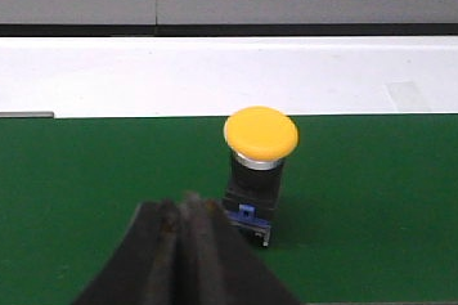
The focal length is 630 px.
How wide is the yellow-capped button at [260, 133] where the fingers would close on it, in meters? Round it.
About 0.04 meters.
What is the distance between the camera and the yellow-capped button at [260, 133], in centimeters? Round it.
About 33 centimeters.
